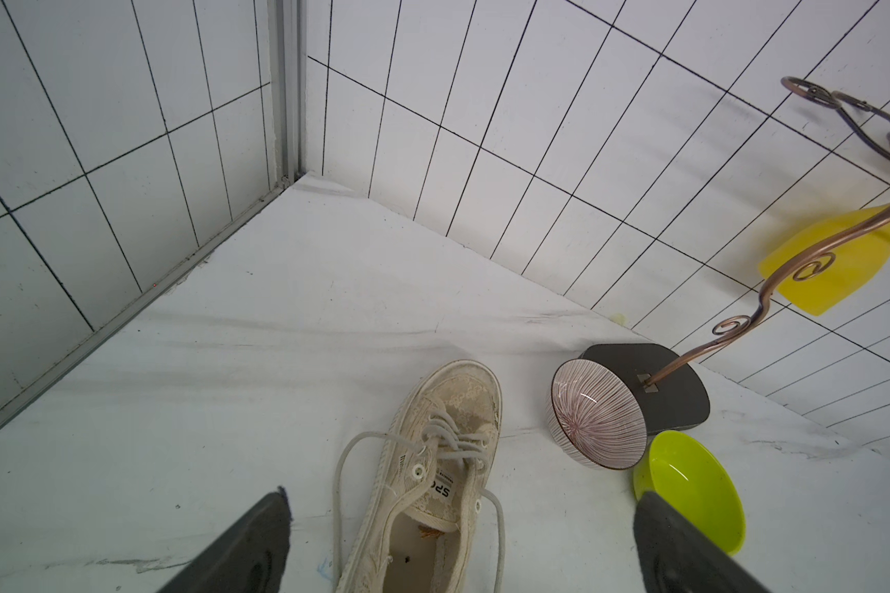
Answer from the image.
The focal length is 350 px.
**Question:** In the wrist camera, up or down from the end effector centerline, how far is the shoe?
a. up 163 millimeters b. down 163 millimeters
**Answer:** b. down 163 millimeters

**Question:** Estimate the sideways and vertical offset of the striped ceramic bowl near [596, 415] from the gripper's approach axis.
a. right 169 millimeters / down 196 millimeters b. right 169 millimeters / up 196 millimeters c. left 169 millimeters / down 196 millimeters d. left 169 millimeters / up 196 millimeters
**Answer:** a. right 169 millimeters / down 196 millimeters

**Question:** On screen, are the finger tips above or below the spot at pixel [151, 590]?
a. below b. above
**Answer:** b. above

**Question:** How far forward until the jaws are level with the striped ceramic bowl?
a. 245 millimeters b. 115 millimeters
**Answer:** a. 245 millimeters

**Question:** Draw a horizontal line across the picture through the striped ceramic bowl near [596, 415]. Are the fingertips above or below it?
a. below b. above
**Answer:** a. below

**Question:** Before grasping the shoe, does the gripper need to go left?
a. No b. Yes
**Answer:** b. Yes

